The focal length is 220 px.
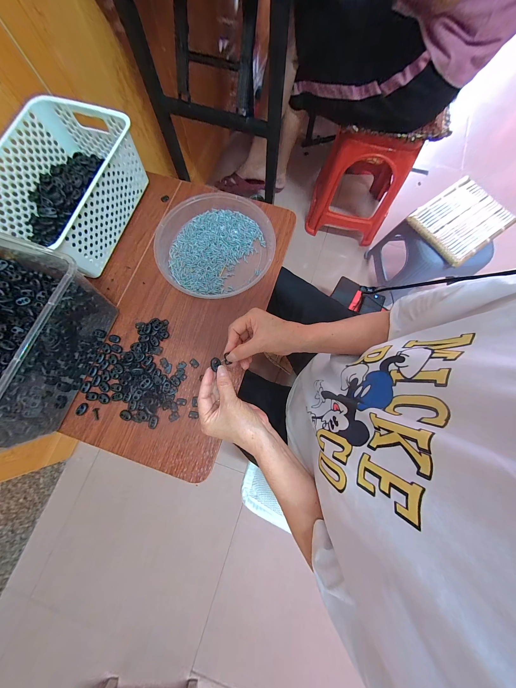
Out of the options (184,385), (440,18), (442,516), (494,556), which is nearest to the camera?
(494,556)

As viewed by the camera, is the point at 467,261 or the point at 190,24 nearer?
the point at 190,24

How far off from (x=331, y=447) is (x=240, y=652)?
1.098 m

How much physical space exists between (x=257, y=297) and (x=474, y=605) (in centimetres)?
42.3

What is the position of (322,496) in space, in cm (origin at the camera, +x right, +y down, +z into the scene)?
(8.0, 19.0, 27.2)

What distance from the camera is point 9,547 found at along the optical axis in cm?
79.7

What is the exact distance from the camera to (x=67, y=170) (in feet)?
1.536

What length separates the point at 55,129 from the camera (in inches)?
17.80

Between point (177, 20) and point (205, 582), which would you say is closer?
point (177, 20)

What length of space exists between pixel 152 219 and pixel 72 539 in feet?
3.587

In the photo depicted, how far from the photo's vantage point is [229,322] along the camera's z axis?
0.437m

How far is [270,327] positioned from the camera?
312 mm

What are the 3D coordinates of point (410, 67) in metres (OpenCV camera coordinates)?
(0.371, -0.670, 0.529)

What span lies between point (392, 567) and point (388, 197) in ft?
3.654

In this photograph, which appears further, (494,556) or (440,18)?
(440,18)

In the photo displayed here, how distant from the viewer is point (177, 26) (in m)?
0.518

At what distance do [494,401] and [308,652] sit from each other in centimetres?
119.5

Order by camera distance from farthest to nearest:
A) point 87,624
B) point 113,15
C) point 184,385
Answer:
point 87,624, point 113,15, point 184,385

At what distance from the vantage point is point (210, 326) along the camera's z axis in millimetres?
430

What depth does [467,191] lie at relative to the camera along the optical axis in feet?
2.501

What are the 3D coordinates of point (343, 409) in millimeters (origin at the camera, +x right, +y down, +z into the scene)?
(110, 84, 280)

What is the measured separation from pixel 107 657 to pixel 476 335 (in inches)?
52.65

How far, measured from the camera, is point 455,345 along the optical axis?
21.0 centimetres
